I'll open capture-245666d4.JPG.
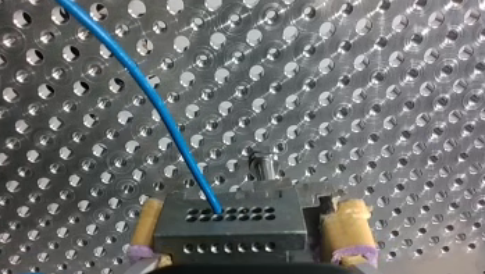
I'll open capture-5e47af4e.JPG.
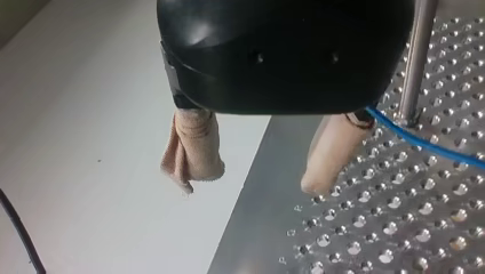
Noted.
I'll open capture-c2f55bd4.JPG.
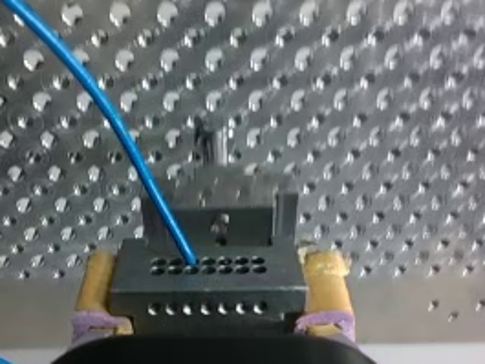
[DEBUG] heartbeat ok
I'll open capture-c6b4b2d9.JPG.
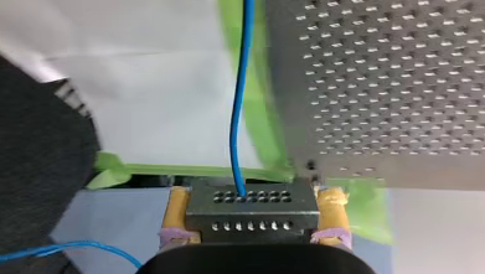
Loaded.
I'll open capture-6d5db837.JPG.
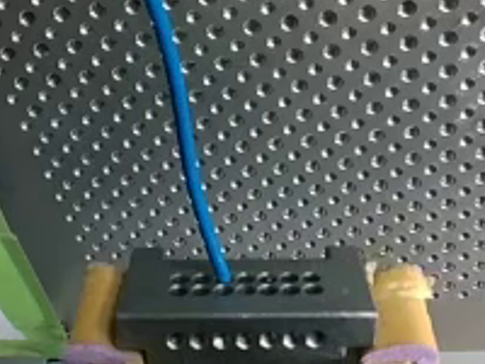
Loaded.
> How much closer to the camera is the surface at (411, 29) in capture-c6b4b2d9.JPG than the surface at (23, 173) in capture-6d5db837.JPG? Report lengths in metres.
0.158 m
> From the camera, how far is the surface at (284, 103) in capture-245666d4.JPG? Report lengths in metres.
0.251 m
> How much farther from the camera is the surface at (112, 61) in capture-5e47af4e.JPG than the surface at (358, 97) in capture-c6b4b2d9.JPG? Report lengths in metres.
1.327 m
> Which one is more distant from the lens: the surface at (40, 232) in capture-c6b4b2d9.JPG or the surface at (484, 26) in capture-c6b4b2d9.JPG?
the surface at (40, 232) in capture-c6b4b2d9.JPG
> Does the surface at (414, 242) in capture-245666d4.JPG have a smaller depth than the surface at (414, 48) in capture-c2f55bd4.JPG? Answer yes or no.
no
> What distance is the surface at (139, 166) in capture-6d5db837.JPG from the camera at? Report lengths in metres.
0.467 m
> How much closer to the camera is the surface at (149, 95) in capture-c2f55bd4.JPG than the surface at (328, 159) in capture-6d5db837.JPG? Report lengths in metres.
0.188 m
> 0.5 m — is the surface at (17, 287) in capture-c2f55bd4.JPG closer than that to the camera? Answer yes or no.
yes
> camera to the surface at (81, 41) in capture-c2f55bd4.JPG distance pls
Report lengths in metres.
0.238 m
